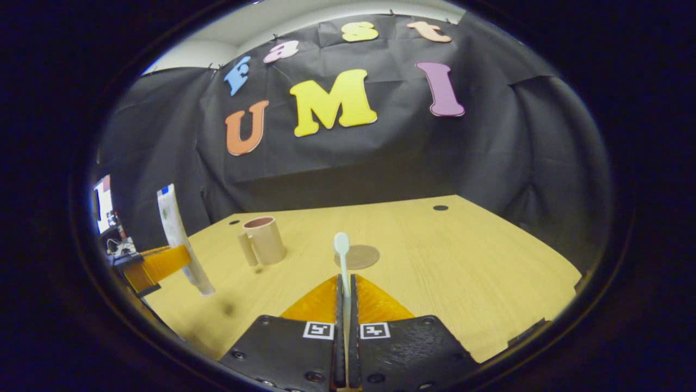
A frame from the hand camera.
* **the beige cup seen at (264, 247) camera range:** 29 cm.
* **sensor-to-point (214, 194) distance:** 82 cm.
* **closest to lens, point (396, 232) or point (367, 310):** Point (367, 310).
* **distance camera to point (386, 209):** 58 cm.
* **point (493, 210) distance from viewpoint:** 57 cm.
